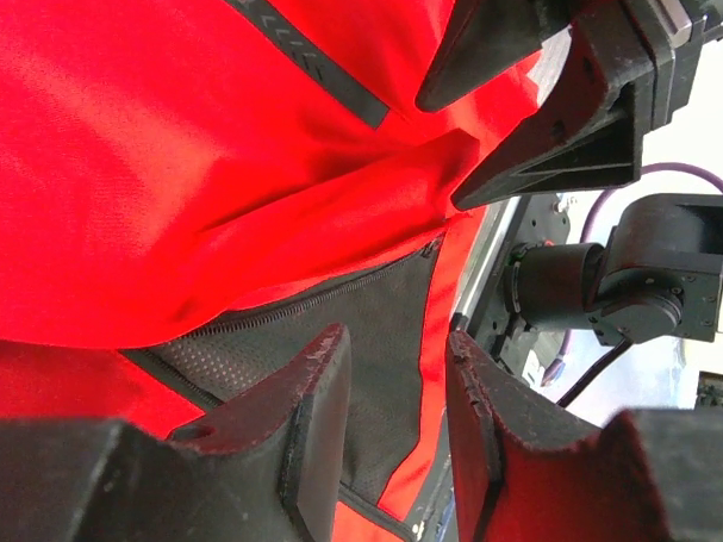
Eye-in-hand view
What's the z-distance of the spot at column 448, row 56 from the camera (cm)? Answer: 21.9 centimetres
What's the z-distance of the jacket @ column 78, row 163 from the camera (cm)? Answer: 17.9 centimetres
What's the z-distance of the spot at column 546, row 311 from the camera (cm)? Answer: 35.6 centimetres
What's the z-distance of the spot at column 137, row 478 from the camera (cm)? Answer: 3.9 centimetres
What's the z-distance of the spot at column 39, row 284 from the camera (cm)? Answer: 16.8 centimetres
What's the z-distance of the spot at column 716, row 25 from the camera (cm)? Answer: 14.7 centimetres
